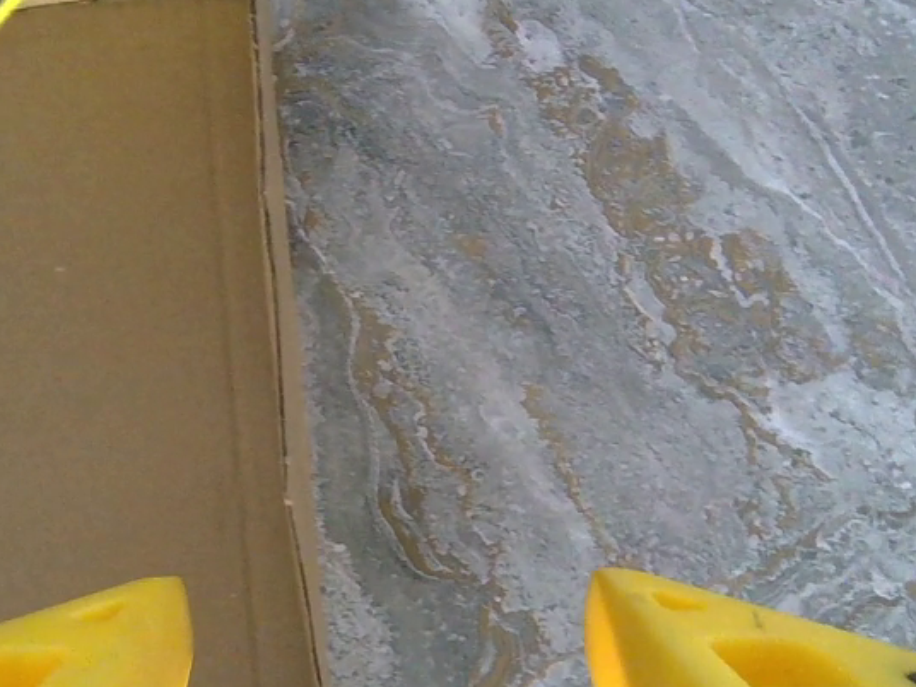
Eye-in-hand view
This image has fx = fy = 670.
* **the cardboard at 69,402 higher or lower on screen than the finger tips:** higher
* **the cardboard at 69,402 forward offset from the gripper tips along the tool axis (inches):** 4.2
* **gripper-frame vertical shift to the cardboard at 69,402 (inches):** 1.1 down
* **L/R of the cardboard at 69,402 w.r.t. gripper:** left
